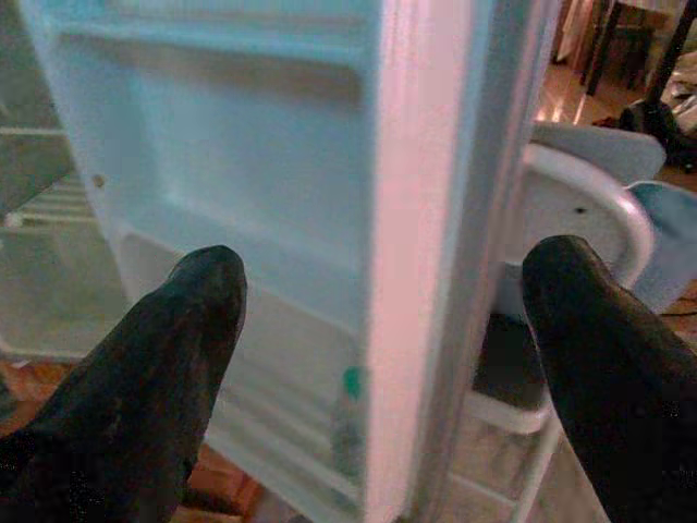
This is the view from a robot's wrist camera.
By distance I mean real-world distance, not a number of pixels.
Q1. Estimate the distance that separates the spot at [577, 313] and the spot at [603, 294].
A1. 0.5 cm

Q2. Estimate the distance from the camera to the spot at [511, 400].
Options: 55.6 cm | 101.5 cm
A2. 55.6 cm

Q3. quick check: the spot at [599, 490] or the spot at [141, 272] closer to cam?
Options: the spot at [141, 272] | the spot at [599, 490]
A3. the spot at [599, 490]

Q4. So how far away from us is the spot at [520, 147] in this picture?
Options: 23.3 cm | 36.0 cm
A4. 23.3 cm

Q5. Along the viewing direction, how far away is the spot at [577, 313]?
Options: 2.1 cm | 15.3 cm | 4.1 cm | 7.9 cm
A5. 7.9 cm

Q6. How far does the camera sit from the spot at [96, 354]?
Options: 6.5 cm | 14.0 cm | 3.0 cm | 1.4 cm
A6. 6.5 cm

